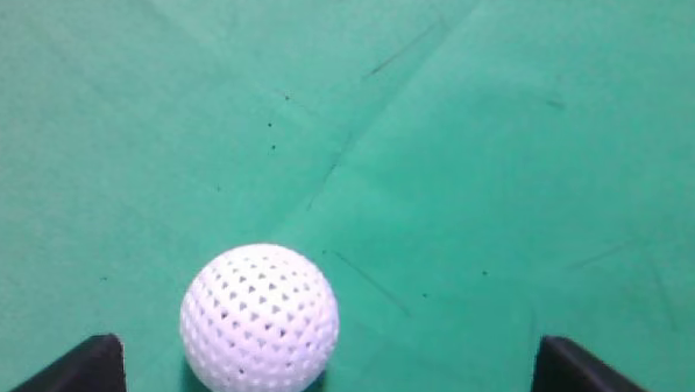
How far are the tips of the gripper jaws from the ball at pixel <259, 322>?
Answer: About 2.0 cm
